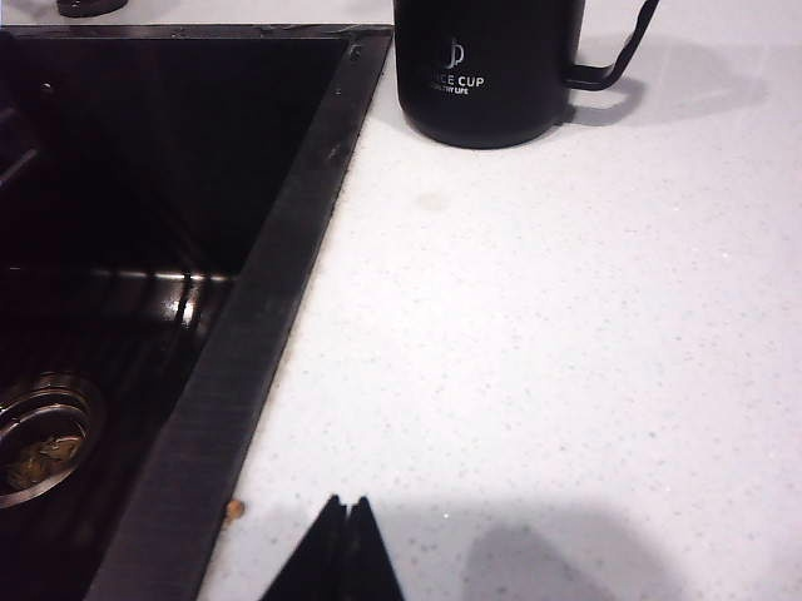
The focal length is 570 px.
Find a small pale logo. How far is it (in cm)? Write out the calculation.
Pixel: (456, 82)
Opposite edges: (438, 55), (466, 96)
Size in the image = sqrt((466 - 438)^2 + (96 - 55)^2) = 50 px
Physical size ≈ 2.0 cm
Depth = focal length * physical size / size in the image = 570 * 2.0 / 50 = 22.8 cm
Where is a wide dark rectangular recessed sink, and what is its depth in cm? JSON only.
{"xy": [258, 326], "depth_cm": 18.6}
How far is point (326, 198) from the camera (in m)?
0.237
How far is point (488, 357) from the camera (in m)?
0.179
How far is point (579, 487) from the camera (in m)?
0.147
